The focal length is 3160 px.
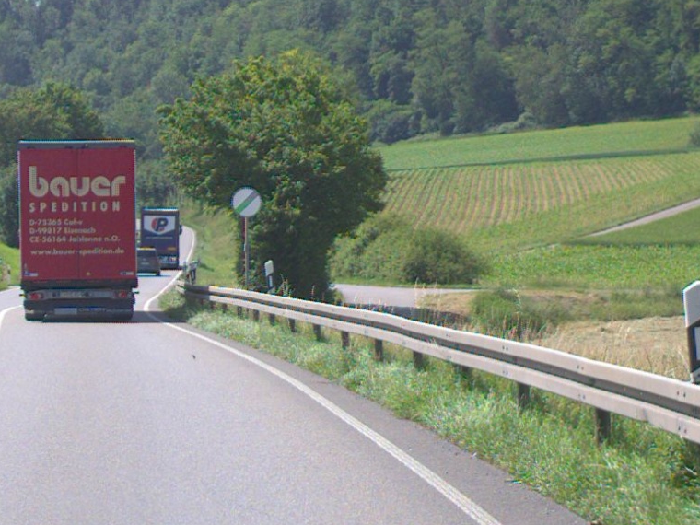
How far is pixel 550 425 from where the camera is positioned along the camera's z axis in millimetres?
23185

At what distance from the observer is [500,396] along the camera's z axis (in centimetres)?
2706

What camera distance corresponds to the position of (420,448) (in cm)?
2409

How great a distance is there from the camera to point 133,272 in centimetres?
6810

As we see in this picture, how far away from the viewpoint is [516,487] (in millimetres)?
20047

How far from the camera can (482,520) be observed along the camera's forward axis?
1769 centimetres

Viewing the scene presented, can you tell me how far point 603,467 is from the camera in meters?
19.4

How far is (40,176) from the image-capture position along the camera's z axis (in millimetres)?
67738

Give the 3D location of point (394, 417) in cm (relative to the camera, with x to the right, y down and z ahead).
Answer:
(40, 137, 2820)

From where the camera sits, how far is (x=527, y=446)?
22.6 metres
